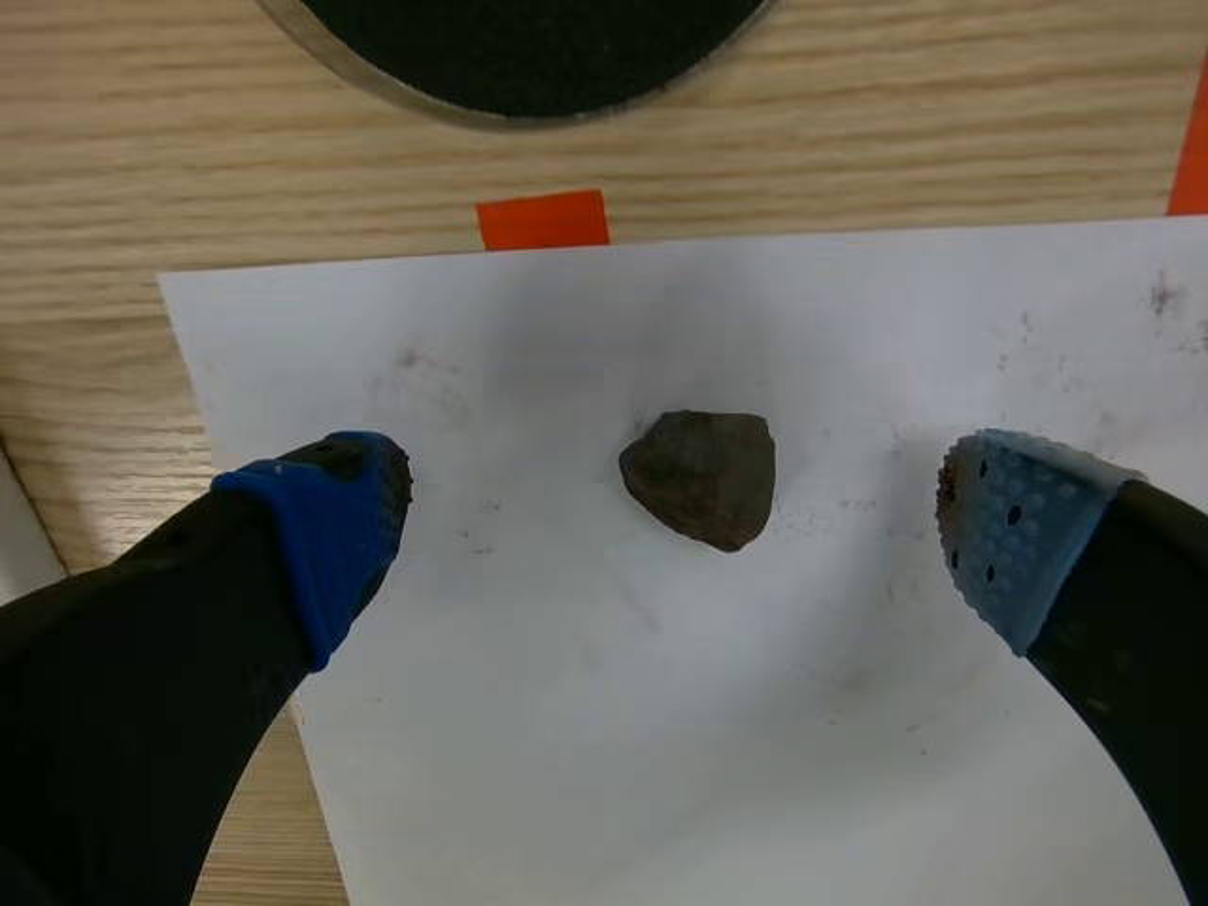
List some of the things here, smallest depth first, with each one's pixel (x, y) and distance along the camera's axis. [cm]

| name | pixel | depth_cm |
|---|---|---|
| orange tape piece | [578, 218] | 11.5 |
| dark brown rock | [710, 478] | 11.7 |
| white paper sheet | [550, 695] | 16.0 |

